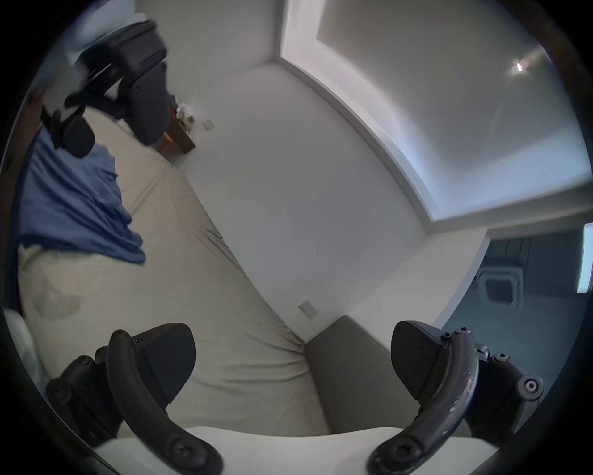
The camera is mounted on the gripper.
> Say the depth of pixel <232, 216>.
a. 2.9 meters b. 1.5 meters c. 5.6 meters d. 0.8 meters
b.
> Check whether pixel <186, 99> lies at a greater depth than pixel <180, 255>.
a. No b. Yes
b.
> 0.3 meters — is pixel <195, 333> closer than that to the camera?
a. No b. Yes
a.
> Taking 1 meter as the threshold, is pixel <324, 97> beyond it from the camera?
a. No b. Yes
b.
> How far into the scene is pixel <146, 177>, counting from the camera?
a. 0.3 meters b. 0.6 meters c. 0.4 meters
b.
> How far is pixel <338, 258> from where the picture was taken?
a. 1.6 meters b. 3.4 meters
a.
